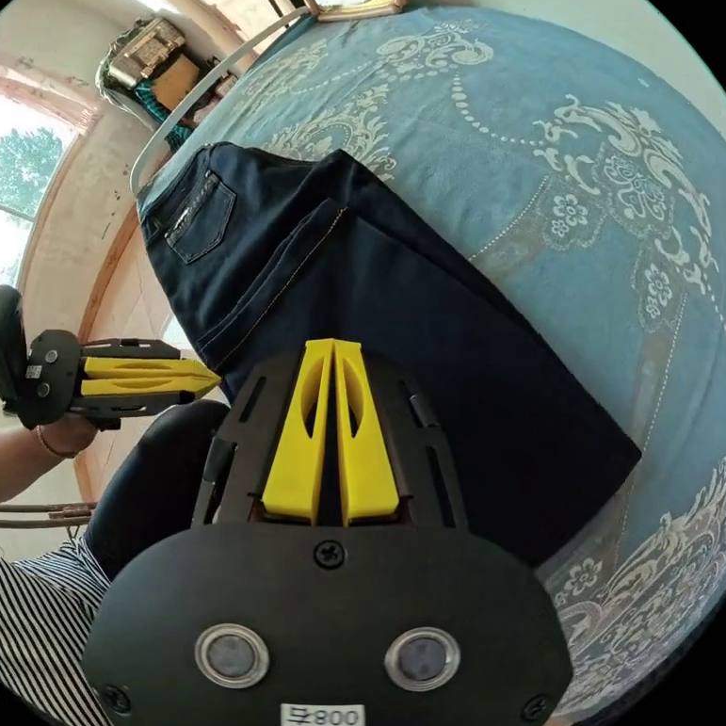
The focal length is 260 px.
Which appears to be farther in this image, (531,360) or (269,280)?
(269,280)

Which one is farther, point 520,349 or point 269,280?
point 269,280

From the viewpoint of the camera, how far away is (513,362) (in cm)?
25.5

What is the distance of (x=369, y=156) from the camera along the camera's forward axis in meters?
0.38

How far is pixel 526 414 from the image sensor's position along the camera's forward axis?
24.7 centimetres

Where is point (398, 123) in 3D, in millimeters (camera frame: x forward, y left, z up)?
(361, -78, 428)

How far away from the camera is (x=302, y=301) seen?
354 mm

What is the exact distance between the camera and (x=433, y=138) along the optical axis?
335 millimetres

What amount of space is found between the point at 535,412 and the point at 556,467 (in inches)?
2.54

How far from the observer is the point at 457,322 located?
279 mm

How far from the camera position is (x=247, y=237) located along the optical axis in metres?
0.41

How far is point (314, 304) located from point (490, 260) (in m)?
0.23

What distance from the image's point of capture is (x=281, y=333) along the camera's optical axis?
1.177 ft

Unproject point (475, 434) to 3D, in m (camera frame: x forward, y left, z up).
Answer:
(0.263, -0.119, -0.075)

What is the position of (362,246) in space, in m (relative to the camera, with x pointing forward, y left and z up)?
(0.328, -0.001, 0.153)

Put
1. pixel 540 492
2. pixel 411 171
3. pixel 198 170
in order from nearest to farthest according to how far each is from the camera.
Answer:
pixel 540 492 < pixel 411 171 < pixel 198 170

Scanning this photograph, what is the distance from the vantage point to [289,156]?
1.466ft

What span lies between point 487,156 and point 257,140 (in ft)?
1.85

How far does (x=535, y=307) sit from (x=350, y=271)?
9.09 inches

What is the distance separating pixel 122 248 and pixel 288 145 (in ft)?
13.23

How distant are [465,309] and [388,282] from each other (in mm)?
97

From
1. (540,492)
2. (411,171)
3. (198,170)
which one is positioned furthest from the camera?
(198,170)
